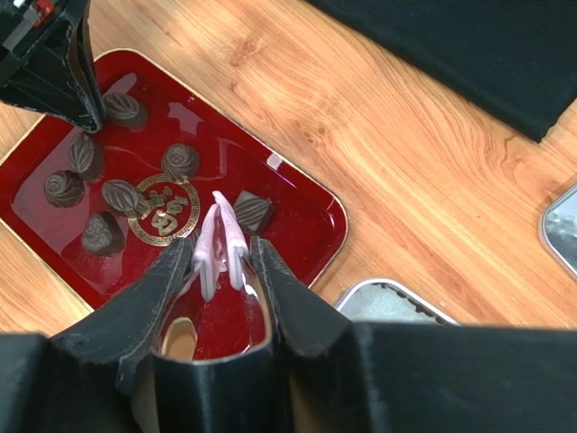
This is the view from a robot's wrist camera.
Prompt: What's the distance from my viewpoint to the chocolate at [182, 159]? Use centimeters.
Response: ~36.2 cm.

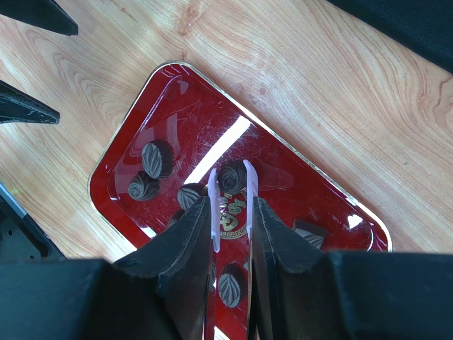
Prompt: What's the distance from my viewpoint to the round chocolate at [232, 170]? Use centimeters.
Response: ~25.8 cm.

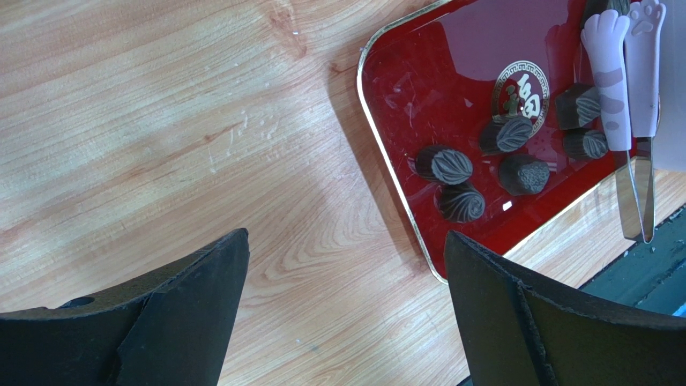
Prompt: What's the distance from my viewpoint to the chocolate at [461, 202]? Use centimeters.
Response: ~22.4 cm.

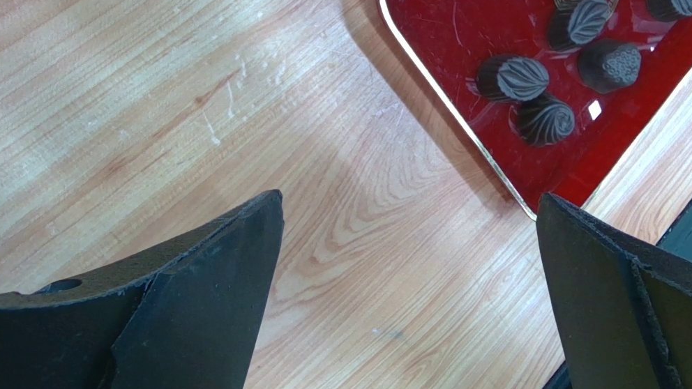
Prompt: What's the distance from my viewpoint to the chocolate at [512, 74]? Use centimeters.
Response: ~21.4 cm.

